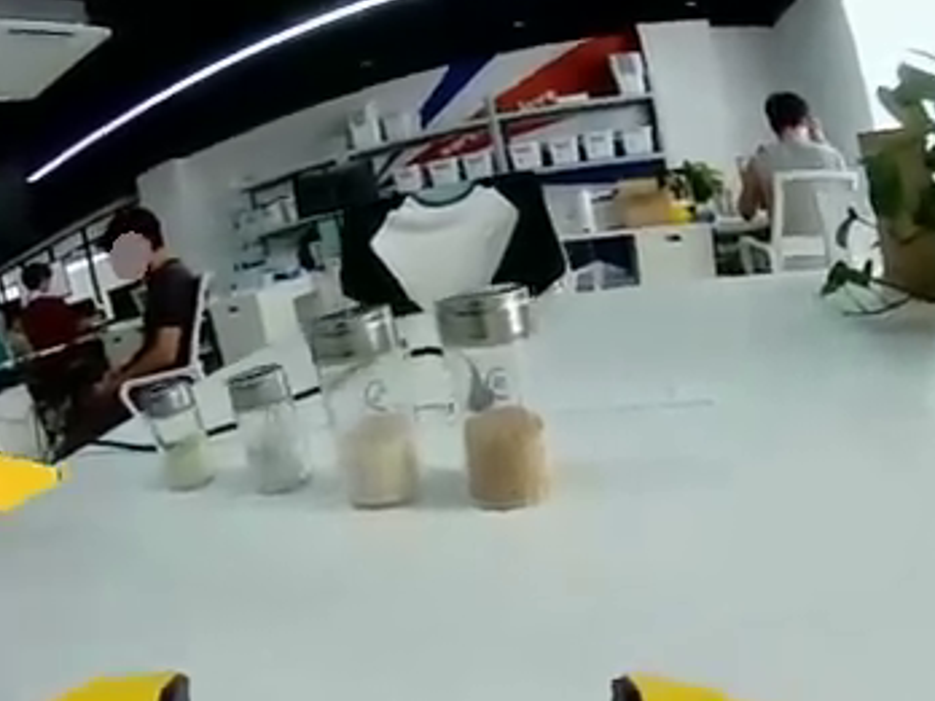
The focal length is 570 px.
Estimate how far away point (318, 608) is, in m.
0.278
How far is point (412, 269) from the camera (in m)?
1.189
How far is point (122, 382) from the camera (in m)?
1.855
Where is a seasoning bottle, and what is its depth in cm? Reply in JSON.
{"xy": [487, 323], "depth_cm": 30.0}
